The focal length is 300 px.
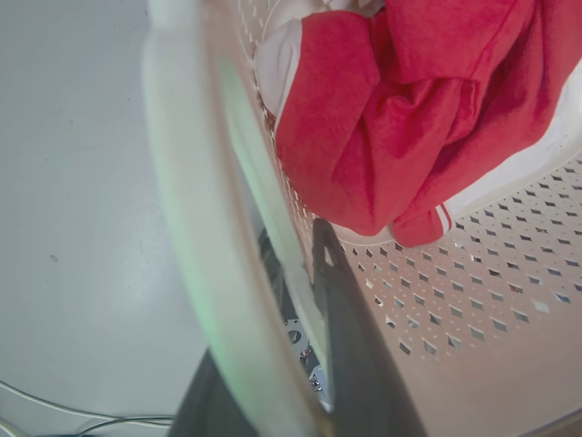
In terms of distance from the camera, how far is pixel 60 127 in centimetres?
40.6

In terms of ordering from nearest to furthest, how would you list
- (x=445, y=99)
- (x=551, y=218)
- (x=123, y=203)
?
(x=445, y=99) → (x=551, y=218) → (x=123, y=203)

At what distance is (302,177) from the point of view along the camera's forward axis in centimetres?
17.6

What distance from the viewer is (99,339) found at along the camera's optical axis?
1.536 feet

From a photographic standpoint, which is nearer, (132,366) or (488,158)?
(488,158)

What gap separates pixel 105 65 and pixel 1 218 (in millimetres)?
265

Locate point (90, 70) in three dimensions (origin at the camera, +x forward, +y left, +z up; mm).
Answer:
(388, 263, 194)

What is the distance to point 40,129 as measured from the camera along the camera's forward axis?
403 millimetres

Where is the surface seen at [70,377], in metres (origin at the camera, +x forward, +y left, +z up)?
(0.485, 0.354, -0.256)

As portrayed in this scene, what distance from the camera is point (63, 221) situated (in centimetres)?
43.6

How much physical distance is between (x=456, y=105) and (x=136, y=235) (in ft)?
1.399

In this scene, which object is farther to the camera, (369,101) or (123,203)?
(123,203)

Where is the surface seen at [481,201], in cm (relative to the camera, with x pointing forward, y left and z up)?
(27.0, -17.9, 1.6)

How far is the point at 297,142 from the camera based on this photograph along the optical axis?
0.169 metres

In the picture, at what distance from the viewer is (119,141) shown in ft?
1.379

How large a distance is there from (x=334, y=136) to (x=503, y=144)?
0.121 metres

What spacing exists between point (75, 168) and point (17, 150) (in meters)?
0.075

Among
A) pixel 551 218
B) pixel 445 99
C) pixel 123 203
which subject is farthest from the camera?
pixel 123 203

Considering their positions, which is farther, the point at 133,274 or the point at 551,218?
the point at 133,274

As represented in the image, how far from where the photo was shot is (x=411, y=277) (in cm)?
25.1

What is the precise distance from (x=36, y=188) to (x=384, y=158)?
0.487 meters

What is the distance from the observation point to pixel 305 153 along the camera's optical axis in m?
0.171

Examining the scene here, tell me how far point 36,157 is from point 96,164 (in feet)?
0.259
